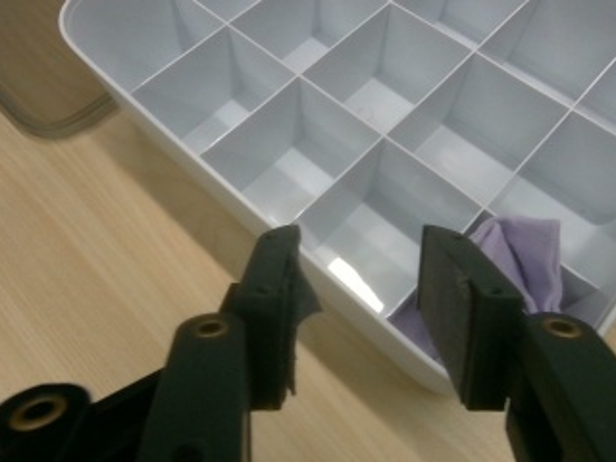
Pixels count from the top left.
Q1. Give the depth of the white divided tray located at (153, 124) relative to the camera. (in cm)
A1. approximately 20.3 centimeters

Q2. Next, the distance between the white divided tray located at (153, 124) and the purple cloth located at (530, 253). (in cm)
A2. approximately 18.2 centimeters

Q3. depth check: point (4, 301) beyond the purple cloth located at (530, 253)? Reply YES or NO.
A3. YES

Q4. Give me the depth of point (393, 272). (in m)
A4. approximately 0.240 meters

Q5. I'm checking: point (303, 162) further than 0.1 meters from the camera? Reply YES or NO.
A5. YES

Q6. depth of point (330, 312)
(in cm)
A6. approximately 23.5 centimeters

